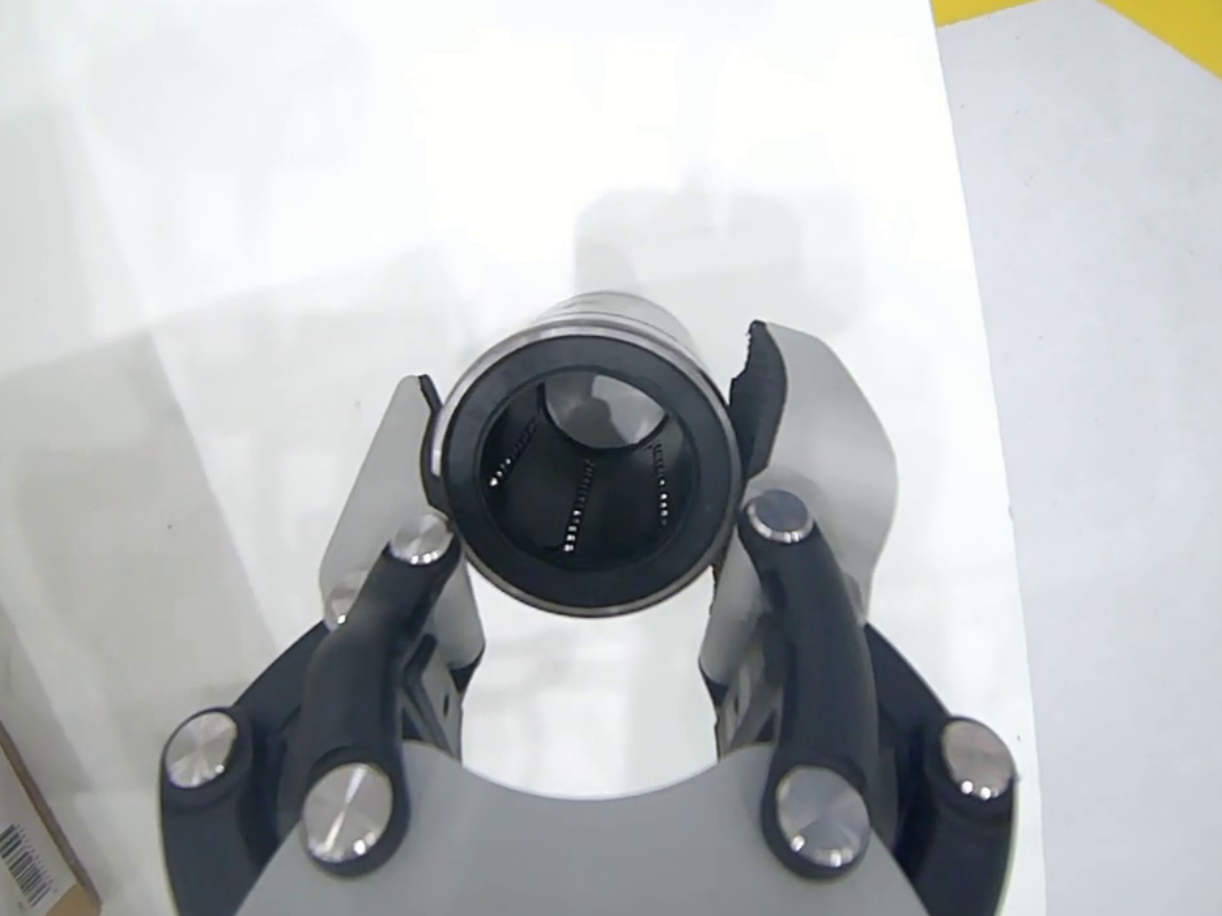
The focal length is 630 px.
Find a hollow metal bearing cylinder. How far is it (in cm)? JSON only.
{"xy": [609, 536], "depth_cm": 11.1}
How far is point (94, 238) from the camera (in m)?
0.177
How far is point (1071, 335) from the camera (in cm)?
69.5
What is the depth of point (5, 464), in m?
0.199
